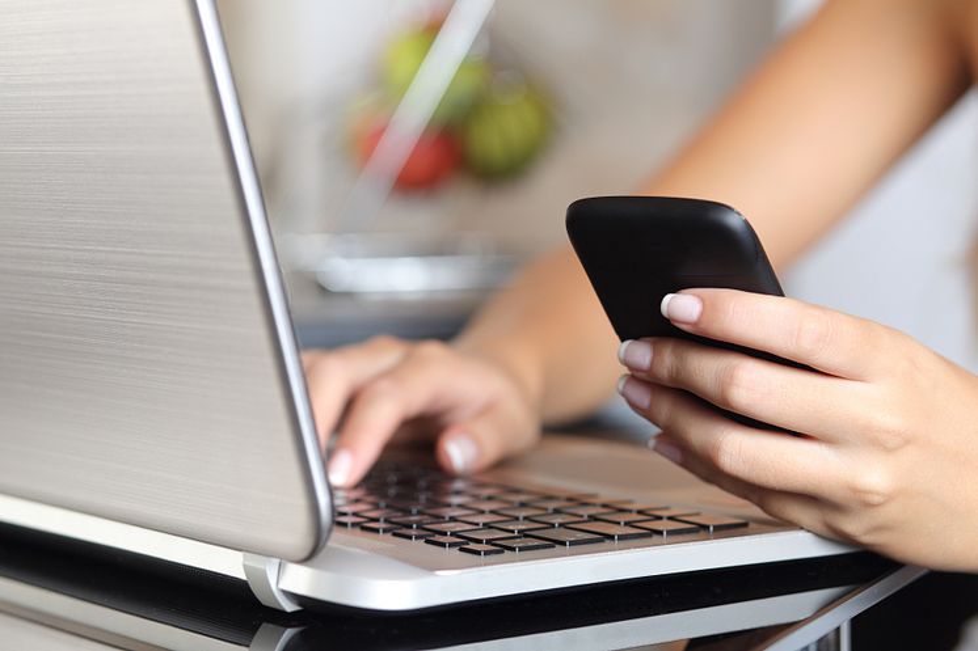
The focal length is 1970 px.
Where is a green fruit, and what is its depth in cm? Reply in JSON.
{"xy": [410, 63], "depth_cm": 159.7}
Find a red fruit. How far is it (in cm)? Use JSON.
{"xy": [420, 159], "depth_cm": 157.4}
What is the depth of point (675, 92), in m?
1.540
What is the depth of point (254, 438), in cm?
47.0
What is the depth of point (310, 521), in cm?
46.5
